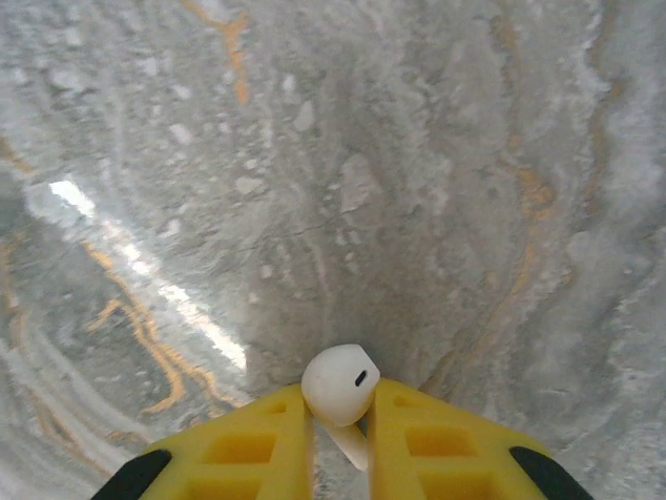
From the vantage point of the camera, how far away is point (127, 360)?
95mm

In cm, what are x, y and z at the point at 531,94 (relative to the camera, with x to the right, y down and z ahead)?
(3.5, -2.8, 7.2)

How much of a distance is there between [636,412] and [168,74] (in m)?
0.122

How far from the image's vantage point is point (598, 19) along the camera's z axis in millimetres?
68

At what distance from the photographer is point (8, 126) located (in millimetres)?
80

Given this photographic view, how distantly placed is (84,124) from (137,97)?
1.2 centimetres

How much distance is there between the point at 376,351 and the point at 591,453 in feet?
0.191

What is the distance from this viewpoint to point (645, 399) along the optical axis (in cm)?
9.1

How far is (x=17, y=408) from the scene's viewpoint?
102mm

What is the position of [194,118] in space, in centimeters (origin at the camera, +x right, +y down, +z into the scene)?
(-2.6, -2.5, 7.7)

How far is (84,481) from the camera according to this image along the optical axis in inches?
4.27

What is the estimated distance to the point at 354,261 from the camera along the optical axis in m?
0.084

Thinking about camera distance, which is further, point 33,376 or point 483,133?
point 33,376

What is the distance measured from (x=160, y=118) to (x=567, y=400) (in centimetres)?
10.5

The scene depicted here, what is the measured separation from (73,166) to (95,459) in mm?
76

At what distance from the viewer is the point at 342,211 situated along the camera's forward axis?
3.19 inches

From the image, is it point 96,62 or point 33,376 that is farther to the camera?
point 33,376

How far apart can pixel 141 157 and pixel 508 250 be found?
0.075m

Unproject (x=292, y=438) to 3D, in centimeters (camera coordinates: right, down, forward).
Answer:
(-0.7, 3.1, 6.7)

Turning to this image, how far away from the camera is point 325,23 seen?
71 millimetres
